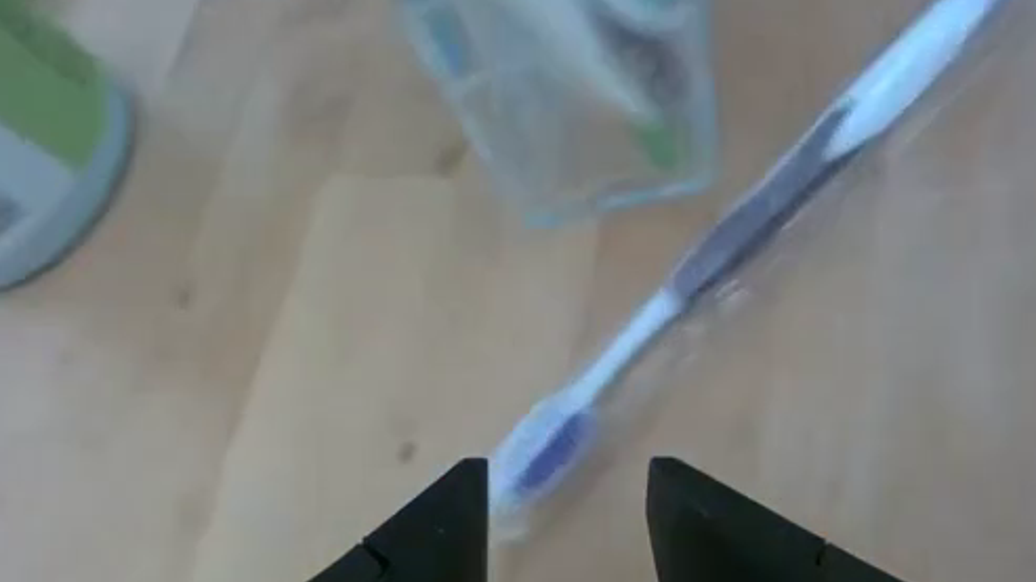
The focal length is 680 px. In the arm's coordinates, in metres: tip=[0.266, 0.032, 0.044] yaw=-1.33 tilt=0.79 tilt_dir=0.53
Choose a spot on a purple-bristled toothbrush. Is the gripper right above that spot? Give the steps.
Purple-bristled toothbrush: at (549, 442)
Going straight down, the gripper lands at: (608, 531)
Gap right in the picture ≈ -0.013 m
Gap up in the picture ≈ 0.022 m
Picture right, in the arm's axes = (cos(yaw), sin(yaw)) = (cos(-1.33), sin(-1.33)) = (0.238, -0.971)
Picture up, in the arm's axes = (-sin(yaw), cos(yaw)) = (0.971, 0.238)
Move = gap right × picture right + gap up × picture up = -0.013 × (0.238, -0.971) + 0.022 × (0.971, 0.238) = (0.018, 0.018) m
Target = tip + move = (0.266, 0.032) + (0.018, 0.018) = (0.284, 0.050) m
Distance to move = √(0.018² + 0.018²) = 0.025 m
Lined up (within 0.02 m)? 0.025 ≥ 0.02, so no
